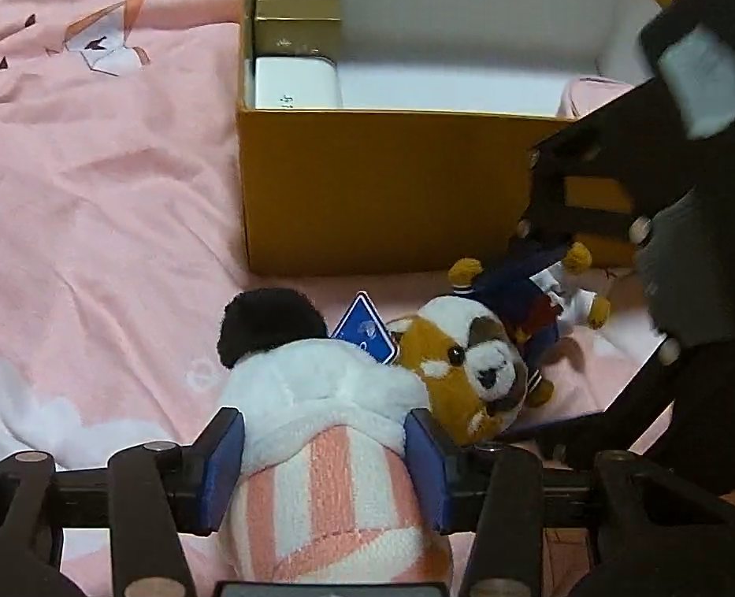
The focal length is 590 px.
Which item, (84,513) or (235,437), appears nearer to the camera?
(84,513)

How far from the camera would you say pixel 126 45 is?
1.293 feet

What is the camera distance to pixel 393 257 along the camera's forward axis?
31.1cm

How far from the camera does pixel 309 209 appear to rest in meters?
0.274

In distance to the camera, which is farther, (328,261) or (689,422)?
(328,261)

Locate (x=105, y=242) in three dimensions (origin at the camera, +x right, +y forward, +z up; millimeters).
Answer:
(-133, 277, 28)

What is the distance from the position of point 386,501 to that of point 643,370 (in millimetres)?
98

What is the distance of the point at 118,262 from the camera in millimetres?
270

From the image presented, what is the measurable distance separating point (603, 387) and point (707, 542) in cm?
24.1

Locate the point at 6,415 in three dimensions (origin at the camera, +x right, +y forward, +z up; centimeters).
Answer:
(-14.2, 19.8, -4.8)

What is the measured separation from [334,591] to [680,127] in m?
0.116

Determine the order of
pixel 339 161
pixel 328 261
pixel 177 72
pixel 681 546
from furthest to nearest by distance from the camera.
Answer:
1. pixel 177 72
2. pixel 328 261
3. pixel 339 161
4. pixel 681 546

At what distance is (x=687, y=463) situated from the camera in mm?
151

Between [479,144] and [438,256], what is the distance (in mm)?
80

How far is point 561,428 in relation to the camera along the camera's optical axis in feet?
0.679

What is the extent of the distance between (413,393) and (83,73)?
348mm

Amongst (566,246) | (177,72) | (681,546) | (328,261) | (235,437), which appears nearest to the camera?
(681,546)

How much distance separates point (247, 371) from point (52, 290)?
0.427 feet

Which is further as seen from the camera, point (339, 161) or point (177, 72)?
point (177, 72)

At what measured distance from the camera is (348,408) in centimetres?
14.7

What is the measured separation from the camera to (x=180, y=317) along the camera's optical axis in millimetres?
261

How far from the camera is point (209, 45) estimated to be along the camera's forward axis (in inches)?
15.64

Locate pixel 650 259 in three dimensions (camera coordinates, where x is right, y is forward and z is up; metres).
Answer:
(0.089, 0.170, 0.012)
